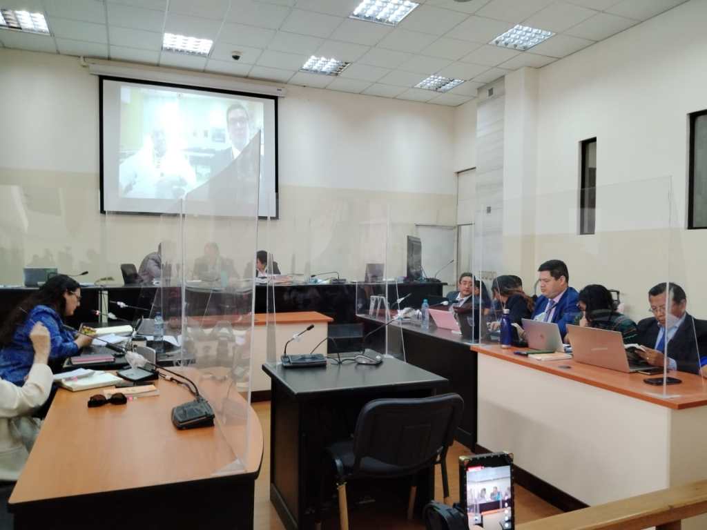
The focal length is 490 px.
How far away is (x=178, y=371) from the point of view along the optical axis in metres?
2.53

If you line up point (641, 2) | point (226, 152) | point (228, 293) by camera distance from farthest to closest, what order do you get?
1. point (641, 2)
2. point (226, 152)
3. point (228, 293)

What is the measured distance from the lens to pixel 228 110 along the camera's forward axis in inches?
275

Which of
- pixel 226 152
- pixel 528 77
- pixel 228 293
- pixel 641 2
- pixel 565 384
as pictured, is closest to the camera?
pixel 228 293

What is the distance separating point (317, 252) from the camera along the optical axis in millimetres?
6355

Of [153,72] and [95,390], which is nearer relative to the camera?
[95,390]

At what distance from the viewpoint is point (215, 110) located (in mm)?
6906

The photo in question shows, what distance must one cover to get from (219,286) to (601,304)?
7.68 feet

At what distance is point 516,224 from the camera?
621 cm

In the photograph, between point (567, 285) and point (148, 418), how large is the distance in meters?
2.68

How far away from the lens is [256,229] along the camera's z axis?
4.62 feet

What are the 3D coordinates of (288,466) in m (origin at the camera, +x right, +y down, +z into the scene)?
(-0.32, 1.00, 2.40)

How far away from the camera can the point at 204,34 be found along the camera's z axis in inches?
218

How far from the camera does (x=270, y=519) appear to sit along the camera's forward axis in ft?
8.05

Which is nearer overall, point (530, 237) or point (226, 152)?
point (226, 152)

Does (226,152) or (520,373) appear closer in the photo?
(226,152)

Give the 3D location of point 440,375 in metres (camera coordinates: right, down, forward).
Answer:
(0.68, 0.86, 3.80)

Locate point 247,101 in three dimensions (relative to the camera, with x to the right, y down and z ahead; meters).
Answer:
(-1.54, -2.38, 7.05)

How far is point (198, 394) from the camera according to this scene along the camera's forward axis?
206 centimetres

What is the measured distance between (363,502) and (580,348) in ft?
4.76

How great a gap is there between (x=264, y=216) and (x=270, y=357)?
115 inches

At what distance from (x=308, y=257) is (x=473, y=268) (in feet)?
9.86

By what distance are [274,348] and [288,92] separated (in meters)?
4.43
